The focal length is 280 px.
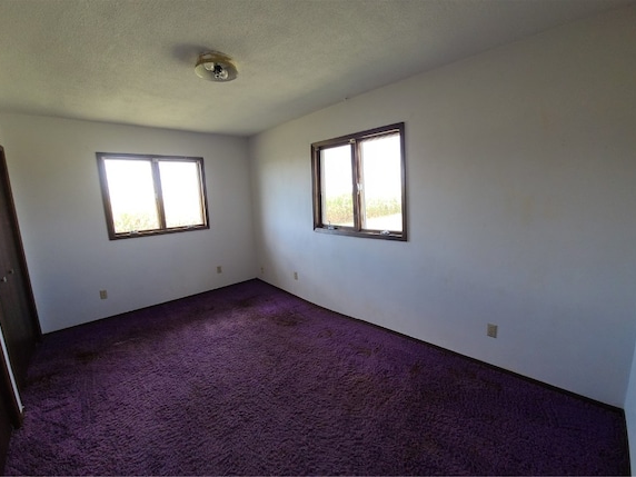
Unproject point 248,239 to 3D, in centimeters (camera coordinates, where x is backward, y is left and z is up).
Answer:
(-484, 116, -2)

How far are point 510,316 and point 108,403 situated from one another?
3.02m

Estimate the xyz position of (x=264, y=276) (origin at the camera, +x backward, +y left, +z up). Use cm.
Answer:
(-482, 90, -64)

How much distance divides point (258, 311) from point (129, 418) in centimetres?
177

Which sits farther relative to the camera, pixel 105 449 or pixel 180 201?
pixel 180 201

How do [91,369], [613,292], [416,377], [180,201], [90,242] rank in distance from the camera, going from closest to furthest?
[613,292] < [416,377] < [91,369] < [90,242] < [180,201]

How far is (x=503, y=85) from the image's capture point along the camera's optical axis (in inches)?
75.2

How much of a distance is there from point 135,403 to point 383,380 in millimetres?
1826

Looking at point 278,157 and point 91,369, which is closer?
point 91,369

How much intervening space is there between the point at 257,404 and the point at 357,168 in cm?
231

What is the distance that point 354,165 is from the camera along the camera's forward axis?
299 centimetres

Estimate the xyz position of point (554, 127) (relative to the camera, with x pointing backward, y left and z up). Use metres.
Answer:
(-1.73, -1.50, 0.71)

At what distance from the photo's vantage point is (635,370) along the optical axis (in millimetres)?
1520

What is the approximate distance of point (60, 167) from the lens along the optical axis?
3.26m

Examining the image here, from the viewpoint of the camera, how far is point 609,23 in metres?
1.50

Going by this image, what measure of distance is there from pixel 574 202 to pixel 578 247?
0.28 m

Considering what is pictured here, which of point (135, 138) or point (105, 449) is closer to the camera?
point (105, 449)

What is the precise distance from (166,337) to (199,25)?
285 centimetres

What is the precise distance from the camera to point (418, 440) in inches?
64.2

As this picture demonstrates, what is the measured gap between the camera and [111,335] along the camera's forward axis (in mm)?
3207

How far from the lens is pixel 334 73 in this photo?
7.48 ft

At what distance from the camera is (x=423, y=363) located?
2.34 metres

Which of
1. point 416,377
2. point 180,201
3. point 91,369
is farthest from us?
point 180,201
